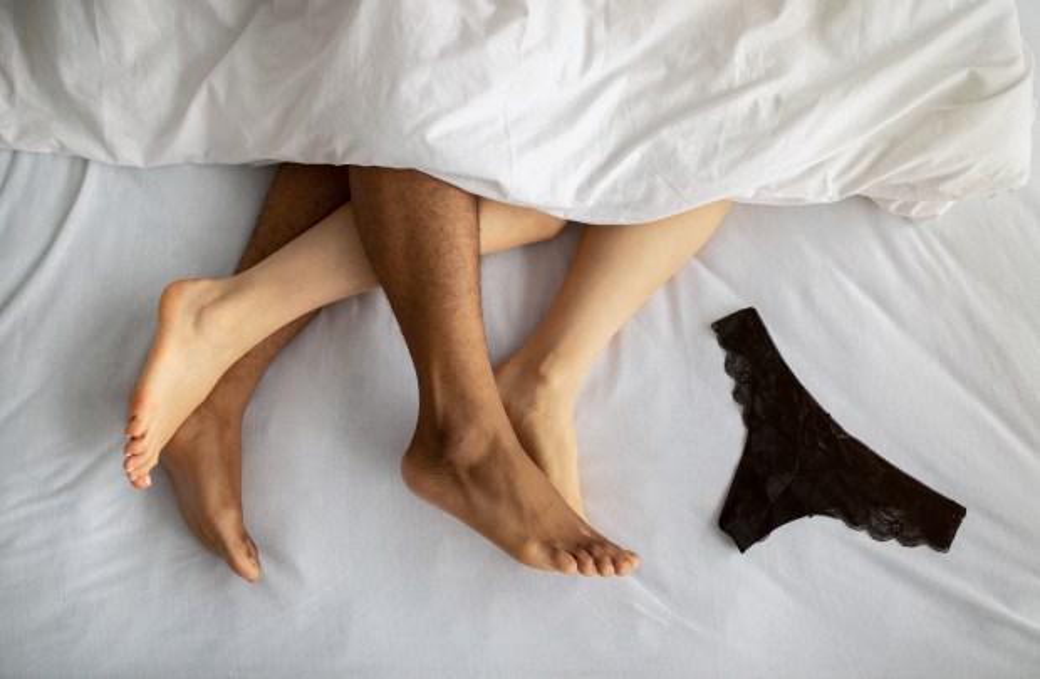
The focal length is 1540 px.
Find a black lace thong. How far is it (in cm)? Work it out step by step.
Location: (812, 460)
Edge pixels: (712, 326), (943, 550)
Apparent size = sqrt((943 - 712)^2 + (550 - 326)^2) = 322 px
Physical size ≈ 32.0 cm
Distance from the camera = focal length * physical size / apparent size = 1540 * 32.0 / 322 = 153.0 cm
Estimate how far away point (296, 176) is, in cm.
160.1
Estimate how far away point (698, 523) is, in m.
1.51
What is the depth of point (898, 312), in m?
1.60
